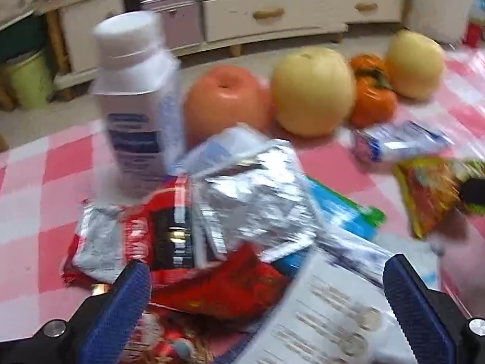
Query: In the camera view, does sliding the white bottle at (135, 88) toward the silver foil wrapper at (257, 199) mean moving it left or right?
[a] right
[b] left
Result: [a] right
Query: Suppose a caption reads 'the white bottle at (135, 88) appears on the right side of the silver foil wrapper'. Is the caption in error?
[a] no
[b] yes
Result: [b] yes
Query: If a report wrongly lists one of the silver foil wrapper or the bucket at (28, 74) as the smaller, which one does it list?
[a] the bucket
[b] the silver foil wrapper
Result: [a] the bucket
Query: If someone assumed the silver foil wrapper was exactly as large as the bucket at (28, 74), would they underestimate or overestimate the size of the silver foil wrapper?
[a] overestimate
[b] underestimate
Result: [a] overestimate
